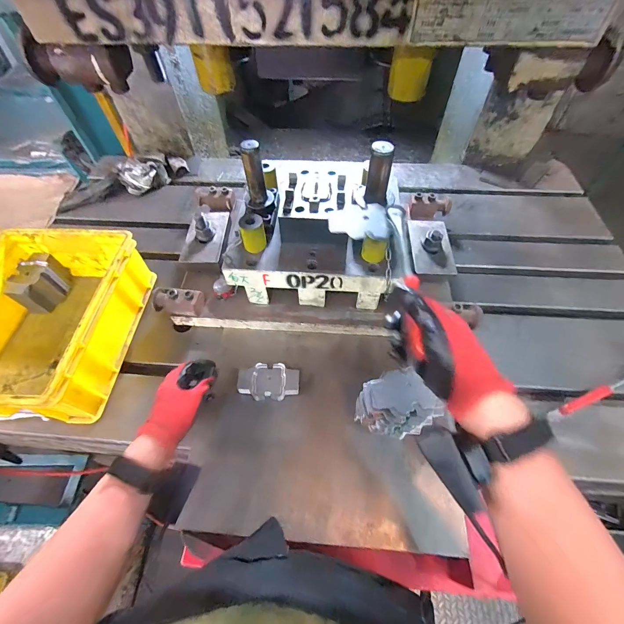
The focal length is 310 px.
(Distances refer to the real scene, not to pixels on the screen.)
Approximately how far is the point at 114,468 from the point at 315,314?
0.387 meters

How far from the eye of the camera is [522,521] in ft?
0.858

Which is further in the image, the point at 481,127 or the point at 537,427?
the point at 481,127

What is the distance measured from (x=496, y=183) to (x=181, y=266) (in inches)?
38.40

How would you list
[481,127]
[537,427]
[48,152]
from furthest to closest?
1. [48,152]
2. [481,127]
3. [537,427]

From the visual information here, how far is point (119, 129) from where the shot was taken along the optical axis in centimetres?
120.6

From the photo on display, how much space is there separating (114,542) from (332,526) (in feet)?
0.906

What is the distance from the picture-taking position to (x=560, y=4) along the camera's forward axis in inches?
10.19

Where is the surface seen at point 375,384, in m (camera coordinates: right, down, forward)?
(0.094, 0.109, 0.466)

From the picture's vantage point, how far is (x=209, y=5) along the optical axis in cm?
27.0

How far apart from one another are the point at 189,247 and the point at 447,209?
619mm

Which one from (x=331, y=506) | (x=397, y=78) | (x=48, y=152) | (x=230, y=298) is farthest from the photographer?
(x=48, y=152)

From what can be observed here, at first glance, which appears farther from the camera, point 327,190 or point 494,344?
point 494,344

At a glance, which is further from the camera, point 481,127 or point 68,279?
point 481,127

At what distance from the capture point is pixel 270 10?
0.889 feet

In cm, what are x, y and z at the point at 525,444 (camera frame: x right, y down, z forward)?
(18.3, 11.4, 26.7)

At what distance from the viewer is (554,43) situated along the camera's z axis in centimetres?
27.9

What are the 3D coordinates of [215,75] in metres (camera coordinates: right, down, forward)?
(-0.110, -0.271, 0.357)

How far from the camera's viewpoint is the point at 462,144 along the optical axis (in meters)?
1.030

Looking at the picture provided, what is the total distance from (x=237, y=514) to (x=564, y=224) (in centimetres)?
106.8

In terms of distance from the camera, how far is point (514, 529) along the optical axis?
0.269m

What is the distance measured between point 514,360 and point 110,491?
2.313ft

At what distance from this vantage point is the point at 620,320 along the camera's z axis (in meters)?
0.606
